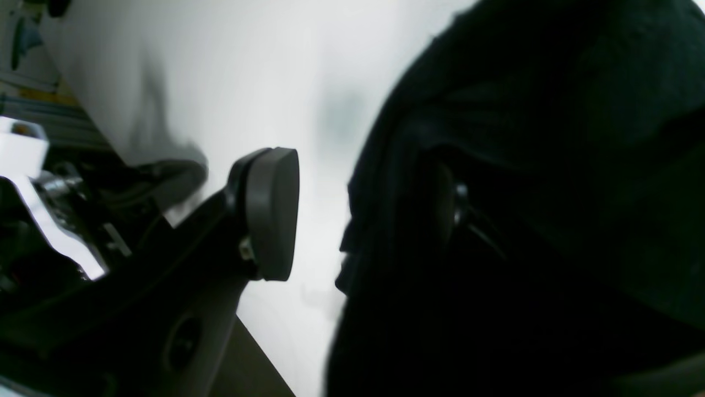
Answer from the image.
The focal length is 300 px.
### Range to the spot at [322, 21] (inches)? Round it. Return JSON.
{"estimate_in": 9}

### Verify: the spot at [382, 87] has smaller depth from the camera than the spot at [168, 172]. Return JSON.
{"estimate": true}

### Where along the depth axis is the spot at [235, 140], counting from the camera (inches)? Round it. Return JSON.
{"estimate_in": 11}

### What's the range from the camera to the spot at [193, 76] (inches)? Round it. Return JSON.
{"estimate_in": 13}

